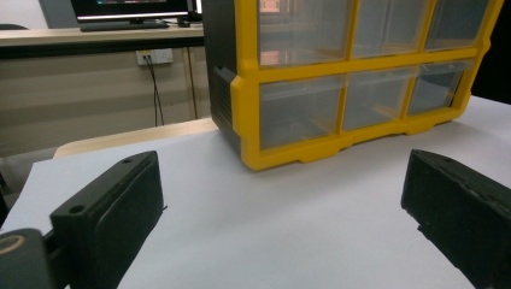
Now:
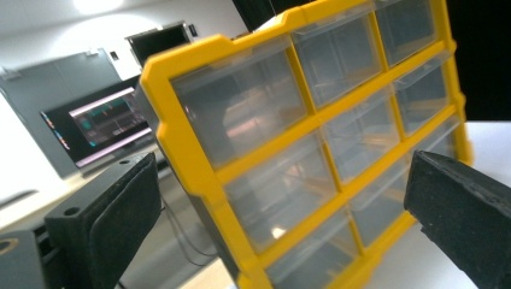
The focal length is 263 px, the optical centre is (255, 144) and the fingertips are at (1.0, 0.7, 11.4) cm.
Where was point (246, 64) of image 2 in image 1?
out of view
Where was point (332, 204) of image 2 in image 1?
[336, 65]
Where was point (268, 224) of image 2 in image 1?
[278, 46]
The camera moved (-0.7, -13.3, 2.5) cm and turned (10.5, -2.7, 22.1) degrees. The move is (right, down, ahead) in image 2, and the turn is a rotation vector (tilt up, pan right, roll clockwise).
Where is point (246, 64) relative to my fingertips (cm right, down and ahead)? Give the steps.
Same point in image 1: out of view, so can't triangulate
Depth ≈ 21.9 cm
Right of the camera = (x − centre x) × depth / focal length = (246 − 255) × 21.9 / 263 = -0.7 cm
Down from the camera = (y − centre y) × depth / focal length = (64 − 144) × 21.9 / 263 = -6.7 cm
From the fingertips = (right, down, depth) − fingertips = (-0.7, -6.7, 21.9) − (1.0, 0.7, 11.4) = (-1.7, -7.4, 10.5) cm
Would the fingertips close on that exact spot? no
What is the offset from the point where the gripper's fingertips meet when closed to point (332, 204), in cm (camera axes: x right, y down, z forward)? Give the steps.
Same point in image 1: (336, 65)
Lens distortion: small
With the camera's turn undone = (336, 65) rotated by (-10.5, 2.7, -22.1) degrees = (320, 88)
Shift in y = 88 − 204 = -116 px
Pixels from centre = 88 − 144 = -56 px
Depth = (focal length × move down − pixels from centre × move ahead) / shift = (263 × (-13.3) − (-56) × 2.5) / (-116) = (-3497.9 − (-140)) / (-116) = -3357.9 / (-116) = 28.9 cm
Right of the camera = (x − centre x) × depth / focal length = (332 − 255) × 28.9 / 263 = 8.5 cm
Down from the camera = (y − centre y) × depth / focal length = (204 − 144) × 28.9 / 263 = 6.6 cm
From the fingertips = (right, down, depth) − fingertips = (8.5, 6.6, 28.9) − (1.0, 0.7, 11.4) = (7.5, 5.9, 17.5) cm
Would the fingertips close on that exact spot? no
